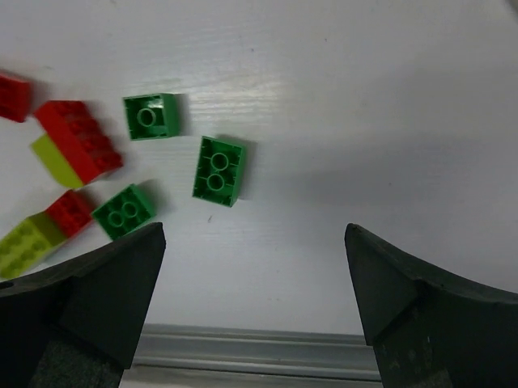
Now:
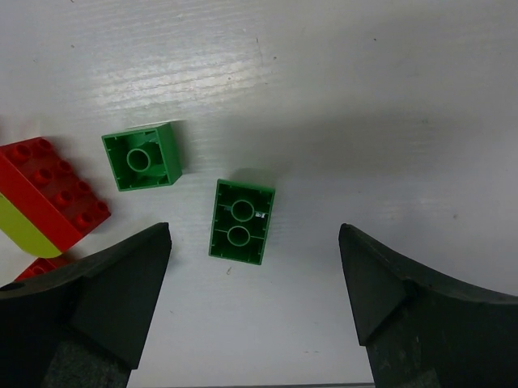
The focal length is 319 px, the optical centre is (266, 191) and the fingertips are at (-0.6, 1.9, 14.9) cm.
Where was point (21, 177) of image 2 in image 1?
[63, 123]
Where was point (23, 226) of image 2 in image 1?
[60, 162]
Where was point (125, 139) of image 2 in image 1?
[139, 102]
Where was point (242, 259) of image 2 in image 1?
[217, 201]
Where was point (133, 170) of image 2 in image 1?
[142, 125]
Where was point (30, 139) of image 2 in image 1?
[71, 100]
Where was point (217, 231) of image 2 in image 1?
[199, 178]
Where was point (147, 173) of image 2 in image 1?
[152, 130]
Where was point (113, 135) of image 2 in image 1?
[130, 97]
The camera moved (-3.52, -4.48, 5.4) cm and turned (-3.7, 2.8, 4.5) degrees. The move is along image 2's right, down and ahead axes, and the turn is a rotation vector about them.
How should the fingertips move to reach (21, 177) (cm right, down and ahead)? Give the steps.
In image 1: (63, 123)
Lens distortion: small
Without the rotation = (63, 123) rotated by (3.7, -2.8, -4.5) degrees = (31, 116)
Parallax in y = 116 − 177 = -61 px
Pixels from centre = 116 − 191 = -75 px
Depth = (focal length × move down − pixels from centre × move ahead) / parallax = (319 × (-4.48) − (-75) × 5.4) / (-61) = (-1429.12 − (-405)) / (-61) = -1024.12 / (-61) = 16.8 cm
Right of the camera ≈ -13.1 cm
Down from the camera ≈ -0.8 cm
Offset = (right, down, depth) − fingertips = (-13.1, -0.8, 16.8) − (-0.6, 1.9, 14.9) = (-12.5, -2.7, 1.9) cm
Is that point where the fingertips would close? no
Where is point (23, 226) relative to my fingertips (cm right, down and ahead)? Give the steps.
In image 1: (60, 162)
Lens distortion: small
Without the rotation = (60, 162) rotated by (3.7, -2.8, -4.5) degrees = (33, 157)
Parallax in y = 157 − 226 = -69 px
Pixels from centre = 157 − 191 = -34 px
Depth = (focal length × move down − pixels from centre × move ahead) / parallax = (319 × (-4.48) − (-34) × 5.4) / (-69) = (-1429.12 − (-183.6)) / (-69) = -1245.52 / (-69) = 18.1 cm
Right of the camera ≈ -14.0 cm
Down from the camera ≈ 2.0 cm
Offset = (right, down, depth) − fingertips = (-14.0, 2.0, 18.1) − (-0.6, 1.9, 14.9) = (-13.4, 0.1, 3.2) cm
Is that point where the fingertips would close? no
